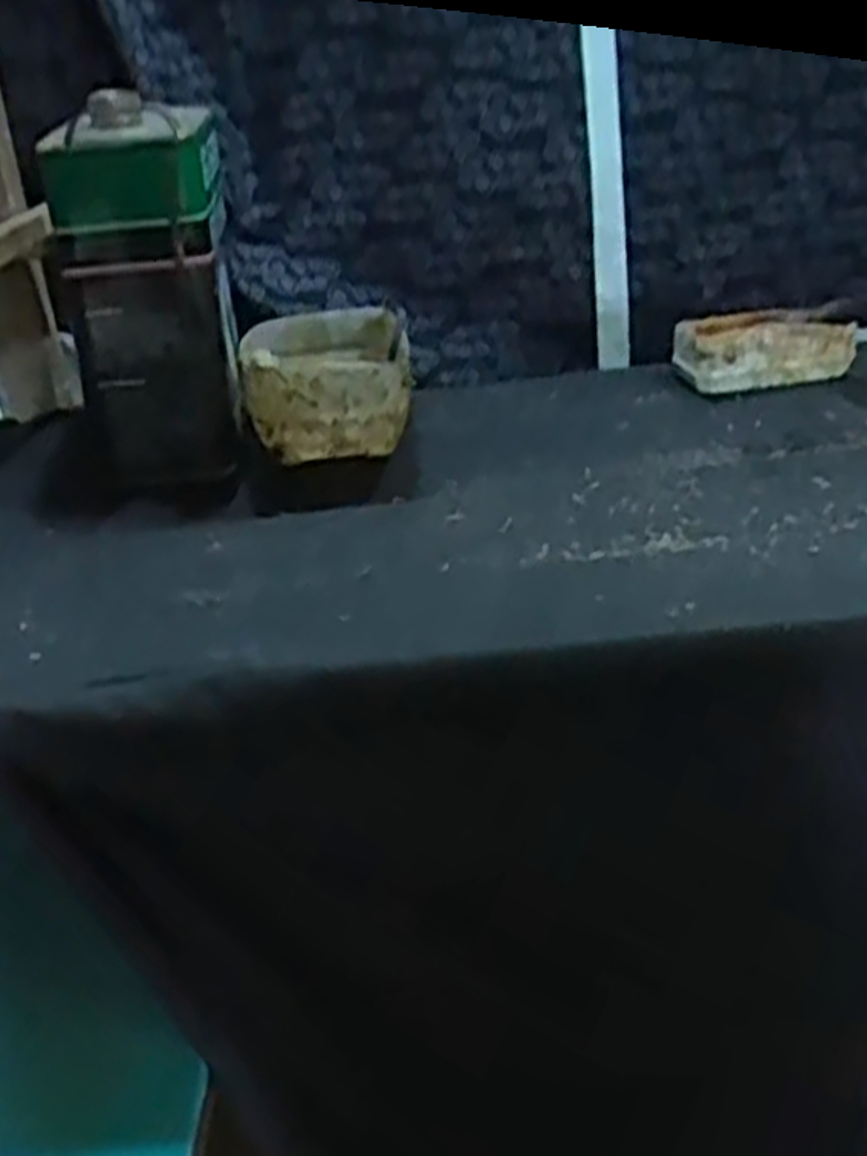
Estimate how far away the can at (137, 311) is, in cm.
87.6
